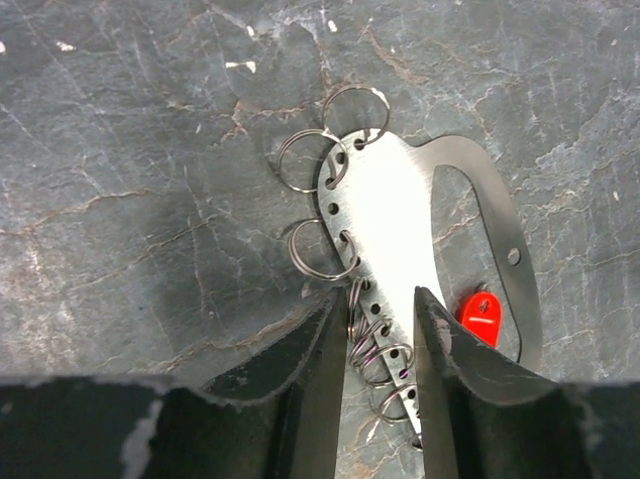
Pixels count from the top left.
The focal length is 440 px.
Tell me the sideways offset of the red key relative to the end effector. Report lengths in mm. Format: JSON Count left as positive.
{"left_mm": -42}
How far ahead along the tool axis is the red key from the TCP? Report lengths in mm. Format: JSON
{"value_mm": 14}
